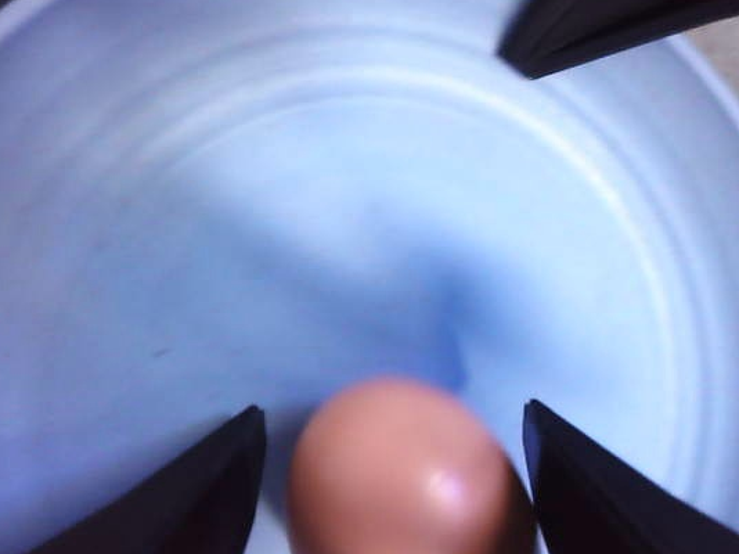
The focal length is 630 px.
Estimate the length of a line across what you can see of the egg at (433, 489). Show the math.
Actual span ≈ 4.0 cm
Edges: (288, 489), (522, 489)
Apparent span = 522 - 288 = 234 px
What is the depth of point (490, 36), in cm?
16.2
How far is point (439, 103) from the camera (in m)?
0.17
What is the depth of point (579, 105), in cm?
17.4
